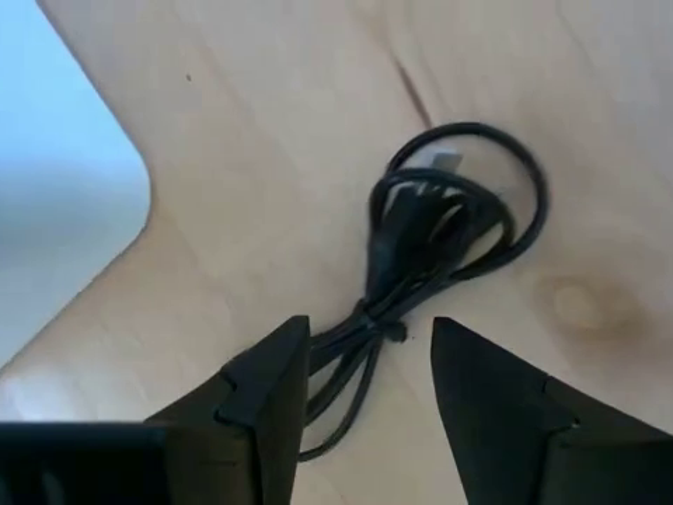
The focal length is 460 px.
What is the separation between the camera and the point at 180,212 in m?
0.172

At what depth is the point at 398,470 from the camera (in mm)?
159

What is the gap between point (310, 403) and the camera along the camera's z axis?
162mm

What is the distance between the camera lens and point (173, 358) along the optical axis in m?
0.184

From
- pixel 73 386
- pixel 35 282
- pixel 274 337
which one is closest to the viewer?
pixel 274 337

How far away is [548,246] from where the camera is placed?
0.437 feet

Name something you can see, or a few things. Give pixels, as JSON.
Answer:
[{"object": "black USB cable", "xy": [435, 232]}]

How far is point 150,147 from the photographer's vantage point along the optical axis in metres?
0.172

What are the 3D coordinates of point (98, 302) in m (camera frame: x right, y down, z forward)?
(-0.102, 0.021, 0.192)

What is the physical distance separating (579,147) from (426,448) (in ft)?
0.348

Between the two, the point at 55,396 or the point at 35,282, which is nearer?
the point at 35,282

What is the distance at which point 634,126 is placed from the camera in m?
0.122

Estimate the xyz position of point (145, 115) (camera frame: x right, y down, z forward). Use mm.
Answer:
(-73, -52, 171)

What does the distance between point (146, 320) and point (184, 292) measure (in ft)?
0.078

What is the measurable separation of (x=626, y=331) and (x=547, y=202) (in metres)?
0.043

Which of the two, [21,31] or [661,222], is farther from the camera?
[21,31]

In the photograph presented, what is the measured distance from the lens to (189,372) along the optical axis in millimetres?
182

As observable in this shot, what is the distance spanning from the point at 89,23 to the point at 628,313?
0.212 meters
